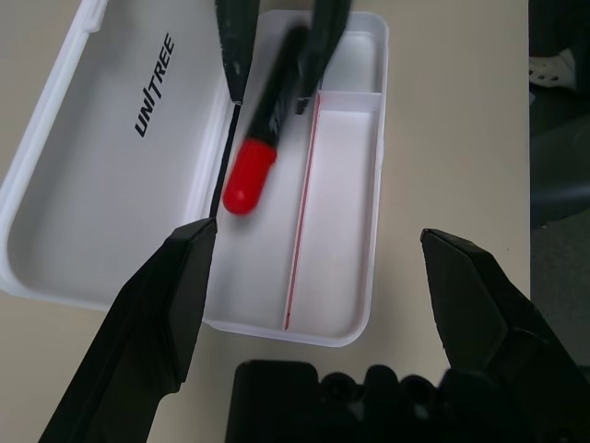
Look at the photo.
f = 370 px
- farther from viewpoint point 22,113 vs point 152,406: Point 22,113
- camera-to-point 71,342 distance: 187 mm
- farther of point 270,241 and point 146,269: Point 270,241
